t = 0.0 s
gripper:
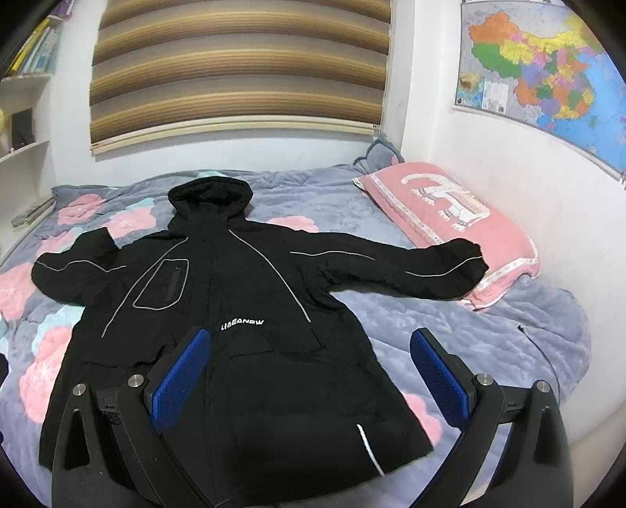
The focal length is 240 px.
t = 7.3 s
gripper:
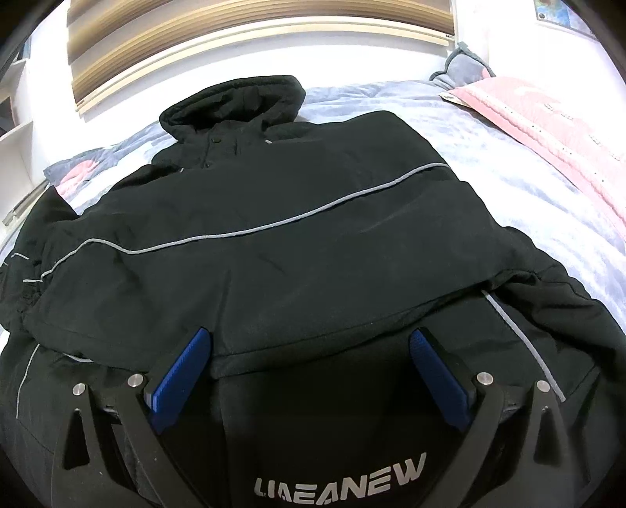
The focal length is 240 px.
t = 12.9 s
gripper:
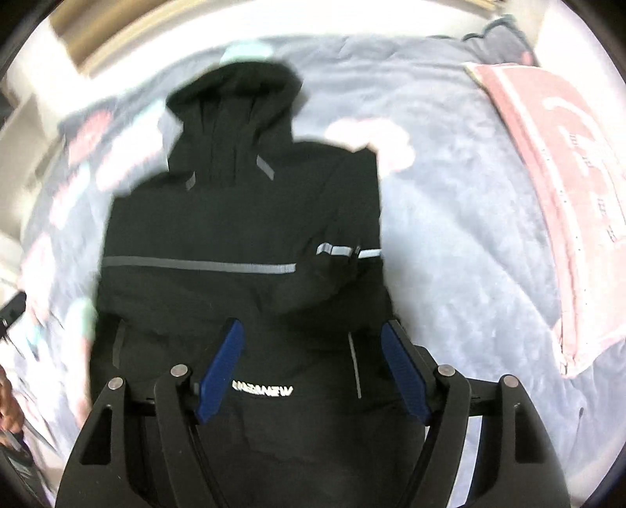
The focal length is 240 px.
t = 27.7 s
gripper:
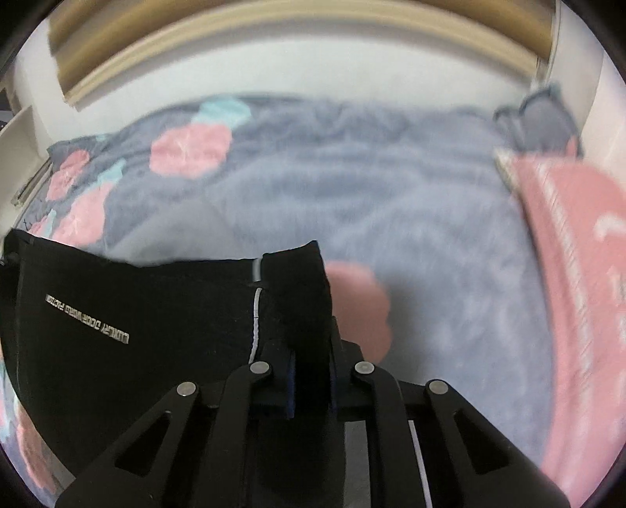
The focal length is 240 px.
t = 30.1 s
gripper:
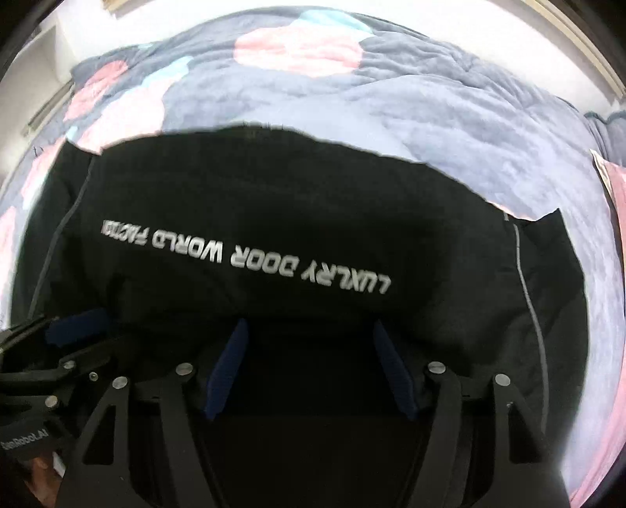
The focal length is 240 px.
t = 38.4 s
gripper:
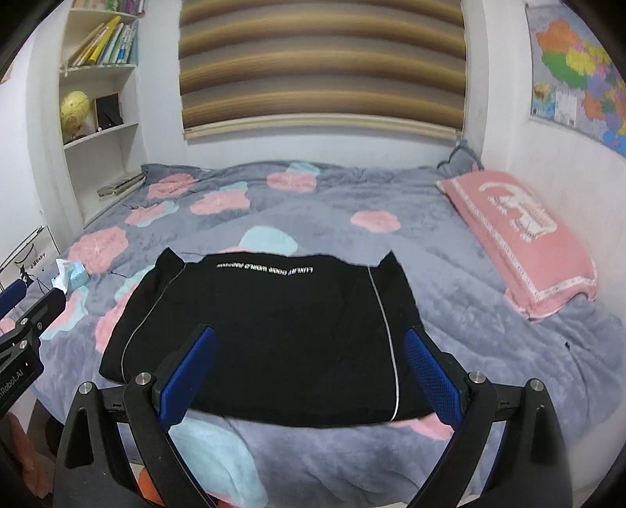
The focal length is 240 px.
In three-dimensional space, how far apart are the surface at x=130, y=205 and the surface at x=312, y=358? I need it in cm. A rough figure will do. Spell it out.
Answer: one hundred thirteen centimetres
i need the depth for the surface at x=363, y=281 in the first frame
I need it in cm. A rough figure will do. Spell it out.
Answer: forty-nine centimetres
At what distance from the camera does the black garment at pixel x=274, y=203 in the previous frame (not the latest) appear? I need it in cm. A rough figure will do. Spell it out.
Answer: eleven centimetres
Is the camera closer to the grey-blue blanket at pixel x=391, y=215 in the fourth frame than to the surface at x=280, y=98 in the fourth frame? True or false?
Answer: true
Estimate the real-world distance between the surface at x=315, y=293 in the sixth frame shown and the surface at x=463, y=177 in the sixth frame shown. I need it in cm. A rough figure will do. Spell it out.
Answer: eighty-three centimetres
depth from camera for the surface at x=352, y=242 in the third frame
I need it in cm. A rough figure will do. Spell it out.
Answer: twenty-nine centimetres
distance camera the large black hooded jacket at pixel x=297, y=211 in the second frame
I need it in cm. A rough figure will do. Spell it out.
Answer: seventeen centimetres
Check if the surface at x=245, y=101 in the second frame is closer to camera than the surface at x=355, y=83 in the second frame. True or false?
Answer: true
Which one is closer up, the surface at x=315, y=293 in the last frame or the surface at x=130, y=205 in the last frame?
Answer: the surface at x=315, y=293 in the last frame
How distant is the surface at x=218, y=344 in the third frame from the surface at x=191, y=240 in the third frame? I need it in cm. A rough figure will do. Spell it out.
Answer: twenty-eight centimetres
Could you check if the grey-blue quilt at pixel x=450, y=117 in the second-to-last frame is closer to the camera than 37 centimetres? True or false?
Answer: true
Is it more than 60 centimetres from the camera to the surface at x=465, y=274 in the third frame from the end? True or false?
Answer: false
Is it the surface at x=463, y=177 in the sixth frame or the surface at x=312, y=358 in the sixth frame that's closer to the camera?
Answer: the surface at x=312, y=358 in the sixth frame
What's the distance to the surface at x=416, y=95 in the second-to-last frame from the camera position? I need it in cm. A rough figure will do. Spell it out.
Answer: twenty-three centimetres
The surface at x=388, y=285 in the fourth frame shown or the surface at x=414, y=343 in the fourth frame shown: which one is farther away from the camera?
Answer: the surface at x=388, y=285 in the fourth frame shown
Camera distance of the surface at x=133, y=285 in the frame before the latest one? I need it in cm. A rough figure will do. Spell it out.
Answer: eleven centimetres
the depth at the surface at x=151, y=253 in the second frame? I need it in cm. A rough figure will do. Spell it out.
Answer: sixteen centimetres
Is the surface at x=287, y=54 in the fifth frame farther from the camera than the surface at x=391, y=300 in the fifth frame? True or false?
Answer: true
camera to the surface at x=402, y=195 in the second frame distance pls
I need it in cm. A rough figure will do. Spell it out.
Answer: sixteen centimetres
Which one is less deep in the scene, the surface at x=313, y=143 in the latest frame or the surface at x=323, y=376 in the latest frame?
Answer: the surface at x=323, y=376 in the latest frame
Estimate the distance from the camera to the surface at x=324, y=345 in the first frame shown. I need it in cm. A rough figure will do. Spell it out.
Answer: thirty-seven centimetres
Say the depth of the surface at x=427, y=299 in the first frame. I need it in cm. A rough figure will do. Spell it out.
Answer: forty-seven centimetres
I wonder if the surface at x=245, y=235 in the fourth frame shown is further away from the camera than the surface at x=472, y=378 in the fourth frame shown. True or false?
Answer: true
